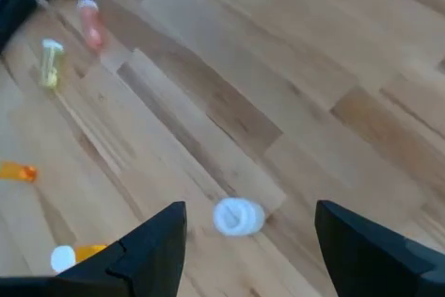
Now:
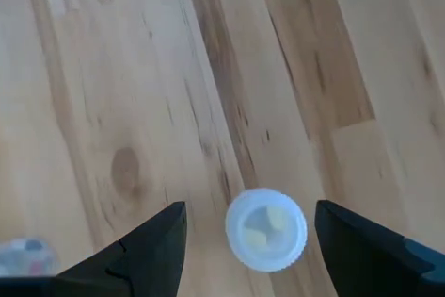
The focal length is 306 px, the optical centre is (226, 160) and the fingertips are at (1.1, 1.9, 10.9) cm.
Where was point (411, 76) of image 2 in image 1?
[290, 100]
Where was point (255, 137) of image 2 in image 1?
[230, 178]
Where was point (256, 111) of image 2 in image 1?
[223, 164]
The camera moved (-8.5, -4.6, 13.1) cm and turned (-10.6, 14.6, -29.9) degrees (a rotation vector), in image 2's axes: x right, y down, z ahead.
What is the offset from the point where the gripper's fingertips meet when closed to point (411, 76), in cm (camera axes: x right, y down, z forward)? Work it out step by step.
Same point in image 1: (290, 100)
Lens distortion: small
With the camera's turn undone = (290, 100) rotated by (10.6, -14.6, 29.9) degrees = (252, 65)
Parallax in x = 252 - 411 = -159 px
Pixels from centre = 252 - 226 = 26 px
Depth = (focal length × move right - pixels from centre × move ahead) / parallax = (306 × (-8.5) - 26 × 13.1) / (-159) = (-2601 - 340.6) / (-159) = -2941.6 / (-159) = 18.5 cm
Right of the camera = (x - centre x) × depth / focal length = (411 - 226) × 18.5 / 306 = 11.2 cm
Down from the camera = (y - centre y) × depth / focal length = (76 - 160) × 18.5 / 306 = -5.1 cm
Offset = (right, down, depth) - fingertips = (11.2, -5.1, 18.5) - (1.1, 1.9, 10.9) = (10.1, -7.0, 7.6) cm
Between the fingers? no
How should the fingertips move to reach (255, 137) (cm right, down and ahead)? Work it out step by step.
Same point in image 1: (230, 178)
Lens distortion: small
With the camera's turn undone = (230, 178) rotated by (10.6, -14.6, 29.9) degrees = (159, 102)
Parallax in x = 159 - 255 = -96 px
Pixels from centre = 159 - 226 = -67 px
Depth = (focal length × move right - pixels from centre × move ahead) / parallax = (306 × (-8.5) - (-67) × 13.1) / (-96) = (-2601 - (-877.7)) / (-96) = -1723.3 / (-96) = 18.0 cm
Right of the camera = (x - centre x) × depth / focal length = (255 - 226) × 18.0 / 306 = 1.7 cm
Down from the camera = (y - centre y) × depth / focal length = (137 - 160) × 18.0 / 306 = -1.4 cm
Offset = (right, down, depth) - fingertips = (1.7, -1.4, 18.0) - (1.1, 1.9, 10.9) = (0.6, -3.3, 7.1) cm
Between the fingers? no
